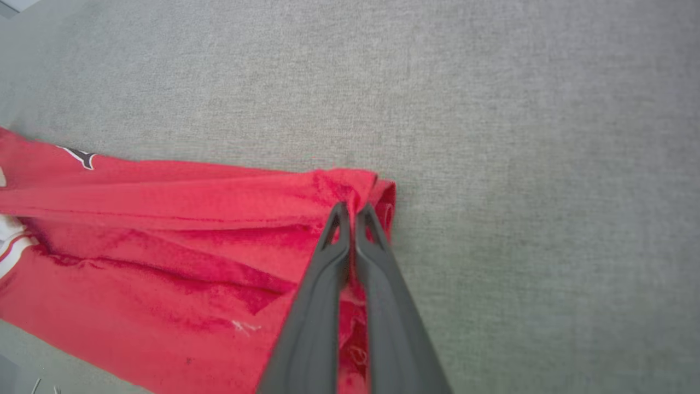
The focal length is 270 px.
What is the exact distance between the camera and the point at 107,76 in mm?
234

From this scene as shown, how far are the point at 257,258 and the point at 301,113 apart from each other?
0.294 feet

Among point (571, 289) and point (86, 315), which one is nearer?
point (571, 289)

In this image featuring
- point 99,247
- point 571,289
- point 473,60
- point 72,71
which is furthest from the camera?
point 72,71

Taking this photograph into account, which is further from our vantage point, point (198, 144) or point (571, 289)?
point (198, 144)

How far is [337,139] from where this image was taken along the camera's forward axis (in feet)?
0.512

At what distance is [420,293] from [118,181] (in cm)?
20.8

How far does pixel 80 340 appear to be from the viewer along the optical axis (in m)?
0.170

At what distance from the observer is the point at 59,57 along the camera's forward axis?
0.277 m

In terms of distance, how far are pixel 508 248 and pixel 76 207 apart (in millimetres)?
266

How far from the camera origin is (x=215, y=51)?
0.203 metres

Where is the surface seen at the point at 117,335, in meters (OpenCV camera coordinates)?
(-0.148, 0.092, 0.164)

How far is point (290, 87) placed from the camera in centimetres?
17.4

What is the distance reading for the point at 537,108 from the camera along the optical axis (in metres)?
0.135

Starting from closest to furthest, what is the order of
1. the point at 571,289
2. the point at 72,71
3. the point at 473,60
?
the point at 571,289
the point at 473,60
the point at 72,71

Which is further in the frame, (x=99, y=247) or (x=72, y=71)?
(x=72, y=71)

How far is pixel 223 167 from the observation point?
0.167 meters

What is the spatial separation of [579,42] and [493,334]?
159 millimetres

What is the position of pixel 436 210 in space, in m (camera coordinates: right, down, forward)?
(0.045, 0.009, 0.136)

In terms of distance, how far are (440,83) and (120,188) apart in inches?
8.31

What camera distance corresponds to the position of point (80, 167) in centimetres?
20.2

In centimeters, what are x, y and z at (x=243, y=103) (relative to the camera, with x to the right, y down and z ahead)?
(-7.1, -6.0, 18.0)

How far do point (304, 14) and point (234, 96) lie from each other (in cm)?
7.7
